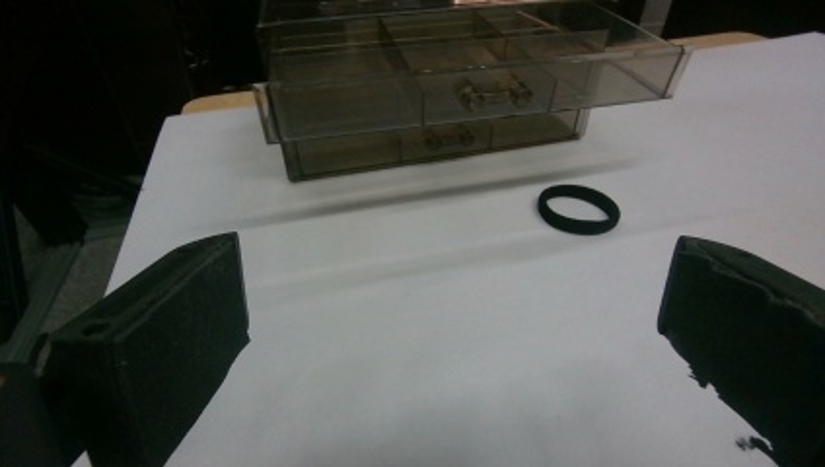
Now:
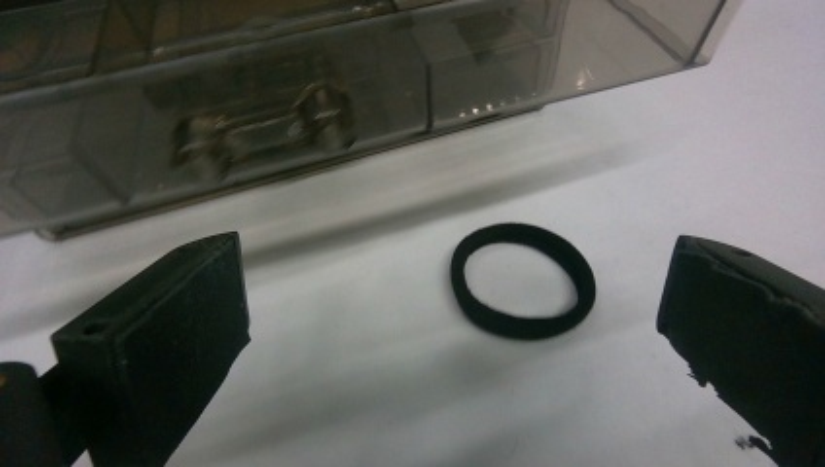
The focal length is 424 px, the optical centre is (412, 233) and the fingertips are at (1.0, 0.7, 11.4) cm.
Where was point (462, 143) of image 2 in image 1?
[533, 152]
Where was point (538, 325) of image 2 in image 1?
[588, 226]
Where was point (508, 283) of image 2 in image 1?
[571, 209]
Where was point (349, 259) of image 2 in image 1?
[475, 199]
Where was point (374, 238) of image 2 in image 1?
[488, 191]
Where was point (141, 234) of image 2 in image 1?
[343, 182]
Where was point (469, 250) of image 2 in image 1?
[547, 196]
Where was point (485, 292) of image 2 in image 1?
[559, 211]
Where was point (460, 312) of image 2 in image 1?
[544, 220]
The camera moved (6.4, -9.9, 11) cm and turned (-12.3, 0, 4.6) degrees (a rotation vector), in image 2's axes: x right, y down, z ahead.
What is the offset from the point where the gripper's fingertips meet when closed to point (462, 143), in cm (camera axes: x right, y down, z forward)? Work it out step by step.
Same point in image 1: (533, 152)
Lens distortion: small
With the camera's turn undone = (533, 152) rotated by (12.3, 0, -4.6) degrees = (530, 42)
Shift in y = 42 - 143 = -101 px
Pixels from centre = 42 - 233 = -191 px
Depth = (focal length * move down - pixels from centre * move ahead) / shift = (424 * (-9.9) - (-191) * 11) / (-101) = (-4197.6 - (-2101)) / (-101) = -2096.6 / (-101) = 20.8 cm
Right of the camera = (x - centre x) * depth / focal length = (462 - 412) * 20.8 / 424 = 2.5 cm
Down from the camera = (y - centre y) * depth / focal length = (143 - 233) * 20.8 / 424 = -4.4 cm
Offset = (right, down, depth) - fingertips = (2.5, -4.4, 20.8) - (1.0, 0.7, 11.4) = (1.5, -5.1, 9.4) cm
Between the fingers? no
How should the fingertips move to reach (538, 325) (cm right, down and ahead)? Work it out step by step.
Same point in image 1: (588, 226)
Lens distortion: small
With the camera's turn undone = (588, 226) rotated by (12.3, 0, -4.6) degrees = (589, 119)
Shift in y = 119 - 325 = -206 px
Pixels from centre = 119 - 233 = -114 px
Depth = (focal length * move down - pixels from centre * move ahead) / shift = (424 * (-9.9) - (-114) * 11) / (-206) = (-4197.6 - (-1254)) / (-206) = -2943.6 / (-206) = 14.3 cm
Right of the camera = (x - centre x) * depth / focal length = (538 - 412) * 14.3 / 424 = 4.2 cm
Down from the camera = (y - centre y) * depth / focal length = (325 - 233) * 14.3 / 424 = 3.1 cm
Offset = (right, down, depth) - fingertips = (4.2, 3.1, 14.3) - (1.0, 0.7, 11.4) = (3.2, 2.4, 2.9) cm
Between the fingers? no
